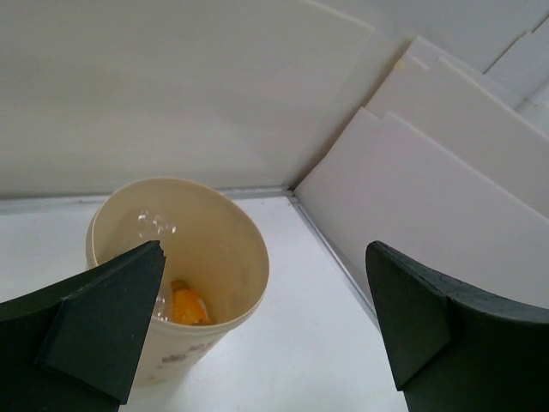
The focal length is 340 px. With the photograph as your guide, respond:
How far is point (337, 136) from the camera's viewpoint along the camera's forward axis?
1.052 metres

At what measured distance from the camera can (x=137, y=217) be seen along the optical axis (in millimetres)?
487

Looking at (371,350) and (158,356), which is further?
(371,350)

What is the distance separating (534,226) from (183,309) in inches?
28.76

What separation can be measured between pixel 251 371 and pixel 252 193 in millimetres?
509

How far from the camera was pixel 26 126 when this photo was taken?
0.543m

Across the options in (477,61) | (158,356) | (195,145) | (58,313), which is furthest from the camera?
(477,61)

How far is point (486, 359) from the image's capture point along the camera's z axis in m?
0.063

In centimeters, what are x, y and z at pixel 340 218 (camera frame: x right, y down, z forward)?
(19.2, 2.3, 102.3)

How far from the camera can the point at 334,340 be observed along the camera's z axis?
0.759 metres

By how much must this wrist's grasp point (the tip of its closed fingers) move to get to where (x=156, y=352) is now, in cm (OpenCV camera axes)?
(-13.5, 15.0, 24.1)

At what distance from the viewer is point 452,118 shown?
811 millimetres

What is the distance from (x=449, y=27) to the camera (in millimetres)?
931

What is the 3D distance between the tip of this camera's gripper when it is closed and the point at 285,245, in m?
0.750

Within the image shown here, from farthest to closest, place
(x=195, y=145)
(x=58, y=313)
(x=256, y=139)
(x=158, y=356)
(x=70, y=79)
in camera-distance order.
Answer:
(x=256, y=139) → (x=195, y=145) → (x=70, y=79) → (x=158, y=356) → (x=58, y=313)

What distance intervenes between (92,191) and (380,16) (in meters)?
0.754

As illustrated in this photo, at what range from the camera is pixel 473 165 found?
783 millimetres

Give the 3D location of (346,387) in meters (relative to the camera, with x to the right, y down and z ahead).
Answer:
(0.144, 0.364, 0.687)

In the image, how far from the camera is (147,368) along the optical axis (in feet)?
1.405

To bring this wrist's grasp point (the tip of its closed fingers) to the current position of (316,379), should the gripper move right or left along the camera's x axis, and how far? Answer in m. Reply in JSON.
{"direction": "right", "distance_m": 0.086}

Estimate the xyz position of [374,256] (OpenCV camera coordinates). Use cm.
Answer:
(4.0, 1.9, 13.8)

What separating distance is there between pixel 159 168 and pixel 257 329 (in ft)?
1.366

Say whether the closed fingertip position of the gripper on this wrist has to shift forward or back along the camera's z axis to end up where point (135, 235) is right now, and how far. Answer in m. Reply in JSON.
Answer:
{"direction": "forward", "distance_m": 0.358}

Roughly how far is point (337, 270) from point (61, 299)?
2.918 feet

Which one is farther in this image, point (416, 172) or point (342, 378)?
point (416, 172)

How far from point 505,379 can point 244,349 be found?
62.5 centimetres

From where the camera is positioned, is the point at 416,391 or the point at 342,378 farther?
the point at 342,378
